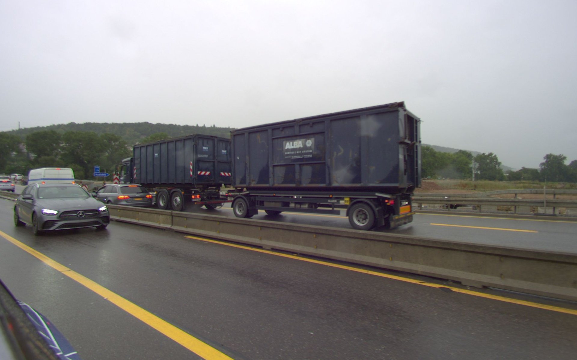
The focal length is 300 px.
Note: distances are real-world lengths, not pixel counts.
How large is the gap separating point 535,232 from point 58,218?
14.1 meters

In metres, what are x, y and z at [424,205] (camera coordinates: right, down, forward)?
(3.95, 0.72, 8.42)

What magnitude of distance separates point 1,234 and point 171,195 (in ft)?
24.2

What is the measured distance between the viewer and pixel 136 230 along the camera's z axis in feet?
34.5

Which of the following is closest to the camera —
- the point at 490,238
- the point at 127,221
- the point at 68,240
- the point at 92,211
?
the point at 68,240

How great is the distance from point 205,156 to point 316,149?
6.23 m

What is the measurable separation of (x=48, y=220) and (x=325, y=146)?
880 cm

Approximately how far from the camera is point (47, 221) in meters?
8.99

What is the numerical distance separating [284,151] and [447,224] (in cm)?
618

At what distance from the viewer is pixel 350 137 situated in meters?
9.36

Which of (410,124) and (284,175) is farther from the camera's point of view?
(284,175)

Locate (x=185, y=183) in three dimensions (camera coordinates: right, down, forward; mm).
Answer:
(-4965, 232, 15108)

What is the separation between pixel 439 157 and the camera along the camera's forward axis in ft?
25.8

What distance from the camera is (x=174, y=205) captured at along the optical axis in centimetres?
1550

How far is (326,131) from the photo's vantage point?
9.93 meters

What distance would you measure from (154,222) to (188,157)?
5.48m

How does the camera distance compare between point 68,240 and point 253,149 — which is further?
point 253,149

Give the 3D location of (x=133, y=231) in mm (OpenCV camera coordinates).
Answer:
(-5351, 1803, 10641)

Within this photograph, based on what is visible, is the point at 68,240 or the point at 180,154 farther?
the point at 180,154

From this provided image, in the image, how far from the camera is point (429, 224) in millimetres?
8097

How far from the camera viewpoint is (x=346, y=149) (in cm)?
957

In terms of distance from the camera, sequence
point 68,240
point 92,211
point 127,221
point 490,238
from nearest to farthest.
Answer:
point 68,240
point 92,211
point 127,221
point 490,238

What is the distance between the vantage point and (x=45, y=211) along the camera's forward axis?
9.01m
